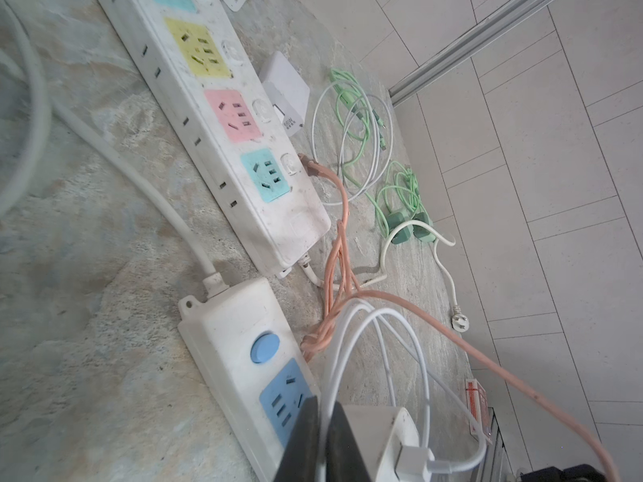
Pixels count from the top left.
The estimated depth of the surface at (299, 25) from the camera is 15.2 inches.
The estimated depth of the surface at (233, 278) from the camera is 7.3 inches.
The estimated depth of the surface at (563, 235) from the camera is 20.9 inches.
